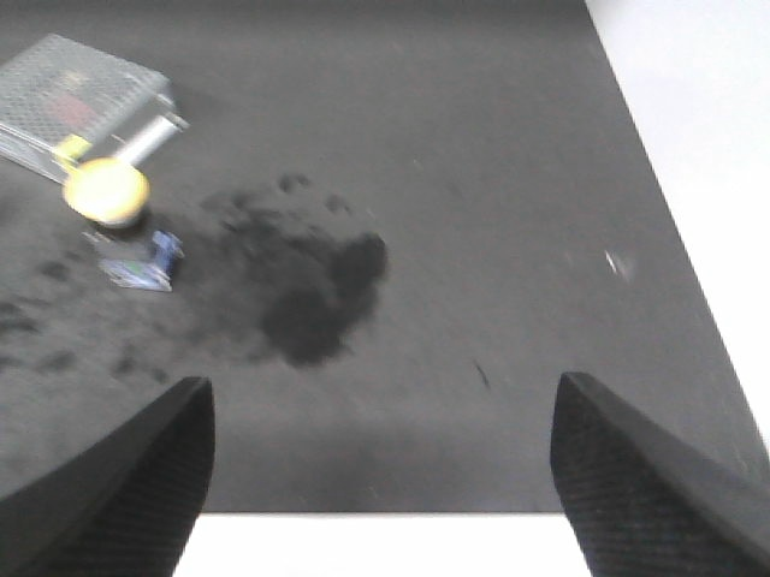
**What is the Euclidean distance from the gripper fingertips to the yellow button?
1: 16.8 centimeters
2: 10.9 centimeters
3: 40.3 centimeters
4: 26.0 centimeters**
4

